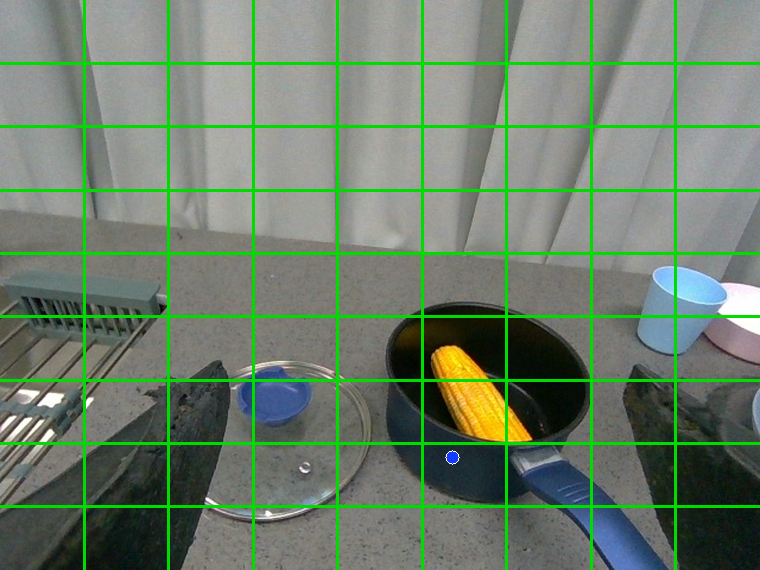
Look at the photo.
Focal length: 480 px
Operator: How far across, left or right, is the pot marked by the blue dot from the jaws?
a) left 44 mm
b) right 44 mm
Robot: b
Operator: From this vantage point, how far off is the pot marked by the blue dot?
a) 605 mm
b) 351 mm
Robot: b
